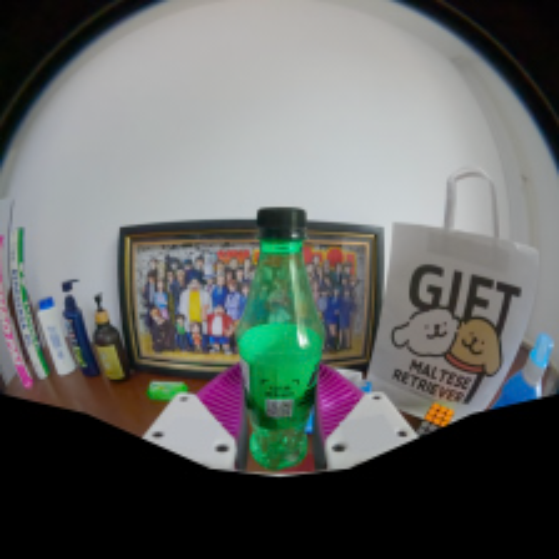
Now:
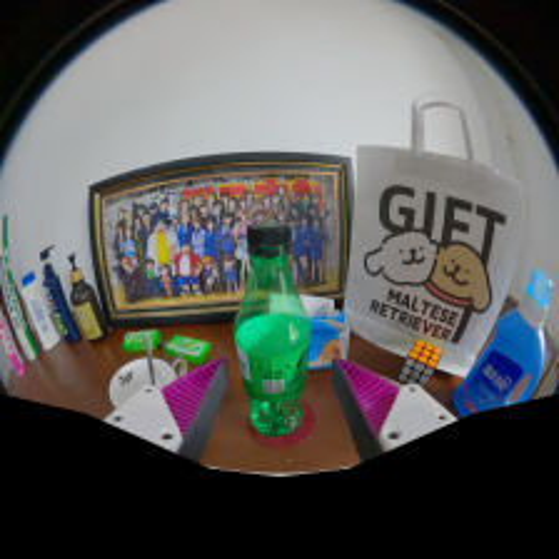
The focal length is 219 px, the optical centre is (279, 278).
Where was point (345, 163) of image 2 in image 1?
[377, 233]
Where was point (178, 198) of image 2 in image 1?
[214, 258]
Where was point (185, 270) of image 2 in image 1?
[217, 330]
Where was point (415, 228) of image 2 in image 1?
[441, 305]
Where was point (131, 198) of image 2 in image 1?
[164, 249]
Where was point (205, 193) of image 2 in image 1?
[242, 257]
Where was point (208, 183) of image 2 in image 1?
[245, 247]
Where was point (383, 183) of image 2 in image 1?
[415, 262]
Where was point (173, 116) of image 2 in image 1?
[210, 167]
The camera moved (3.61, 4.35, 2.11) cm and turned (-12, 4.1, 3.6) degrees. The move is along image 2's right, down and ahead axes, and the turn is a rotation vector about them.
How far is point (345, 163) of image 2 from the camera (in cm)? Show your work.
In image 1: (377, 233)
Lens distortion: too large to triangulate
Depth by eye ≈ 42.1 cm
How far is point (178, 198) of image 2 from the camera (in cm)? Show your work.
In image 1: (214, 258)
Lens distortion: too large to triangulate
Depth by eye ≈ 40.0 cm
